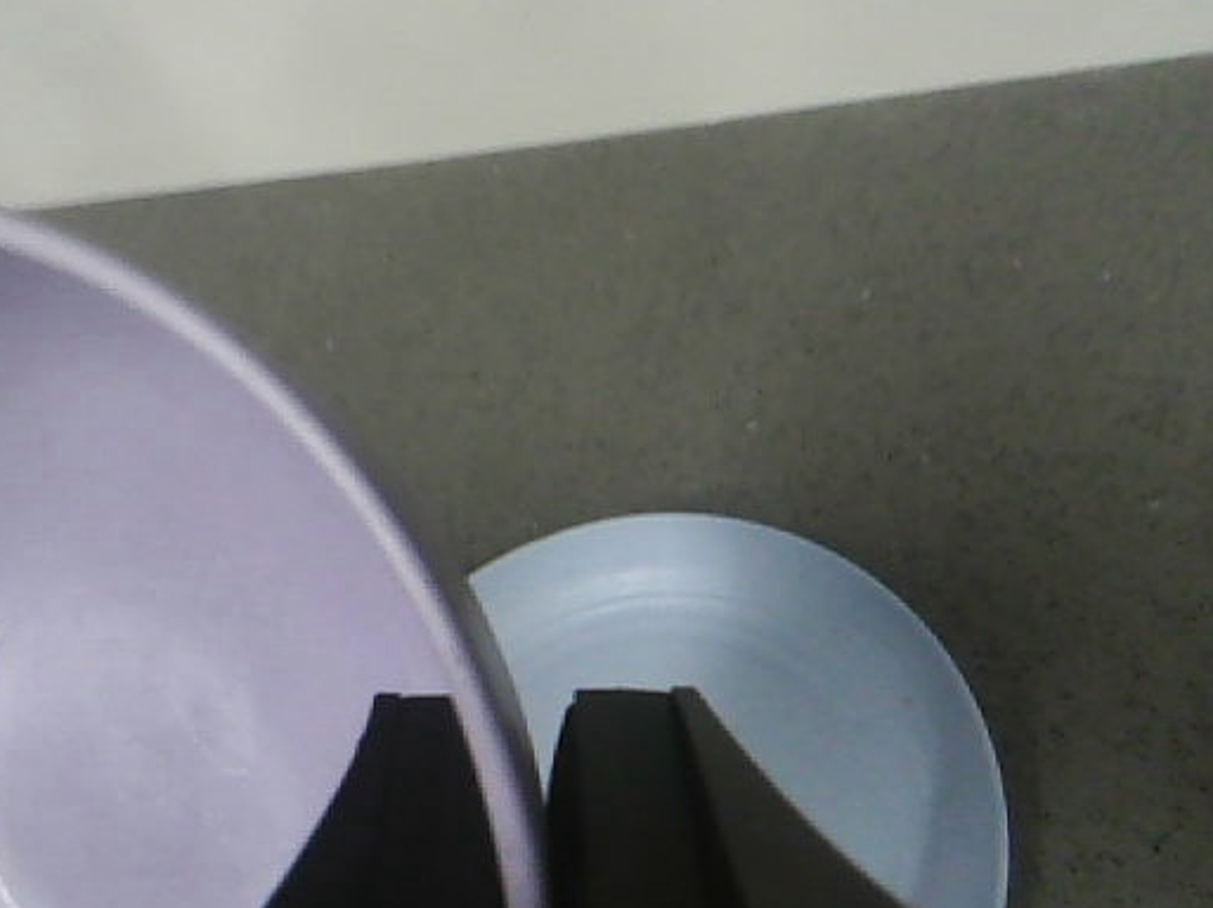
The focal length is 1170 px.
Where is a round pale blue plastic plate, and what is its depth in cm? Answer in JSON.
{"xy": [809, 658], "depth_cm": 38.5}
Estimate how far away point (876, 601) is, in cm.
37.5
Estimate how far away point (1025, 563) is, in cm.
39.6
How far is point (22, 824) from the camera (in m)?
0.16
